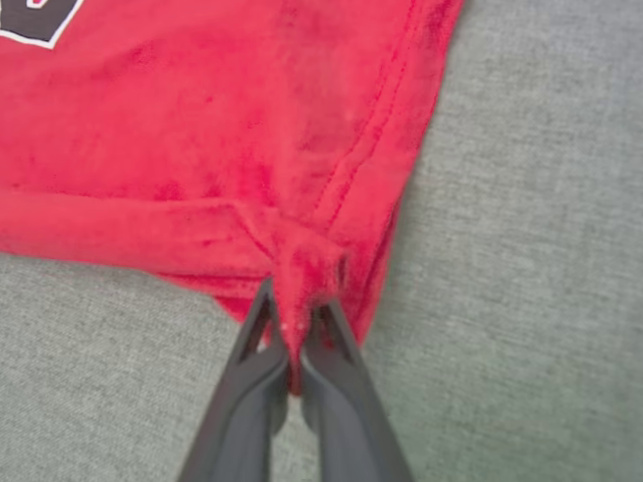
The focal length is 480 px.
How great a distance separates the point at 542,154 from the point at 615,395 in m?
0.064

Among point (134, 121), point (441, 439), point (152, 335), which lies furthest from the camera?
point (134, 121)

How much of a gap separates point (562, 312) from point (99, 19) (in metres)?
0.187

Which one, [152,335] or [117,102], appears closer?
[152,335]

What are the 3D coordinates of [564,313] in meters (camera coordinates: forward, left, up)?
(0.122, -0.061, -0.018)

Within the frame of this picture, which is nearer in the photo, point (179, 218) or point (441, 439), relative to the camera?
point (441, 439)

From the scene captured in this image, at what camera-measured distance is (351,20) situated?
160 mm

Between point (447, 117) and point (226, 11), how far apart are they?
84 mm

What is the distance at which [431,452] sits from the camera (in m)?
0.118

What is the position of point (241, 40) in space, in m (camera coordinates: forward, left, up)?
(0.160, 0.027, 0.066)

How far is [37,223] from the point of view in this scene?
15.1 cm

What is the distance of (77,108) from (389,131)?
0.110m

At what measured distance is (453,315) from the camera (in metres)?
0.126

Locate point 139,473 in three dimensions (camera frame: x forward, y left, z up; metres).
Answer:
(0.130, 0.052, -0.067)

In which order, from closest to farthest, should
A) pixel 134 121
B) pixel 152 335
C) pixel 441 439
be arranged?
1. pixel 441 439
2. pixel 152 335
3. pixel 134 121

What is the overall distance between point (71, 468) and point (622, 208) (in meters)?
0.172

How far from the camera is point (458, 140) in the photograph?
14.1 cm

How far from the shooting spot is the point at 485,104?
14.3 cm

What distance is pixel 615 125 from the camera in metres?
0.136

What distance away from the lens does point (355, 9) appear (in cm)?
16.1

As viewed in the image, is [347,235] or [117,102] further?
[117,102]

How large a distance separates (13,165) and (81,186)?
0.032m

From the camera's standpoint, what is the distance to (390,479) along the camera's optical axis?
60 millimetres
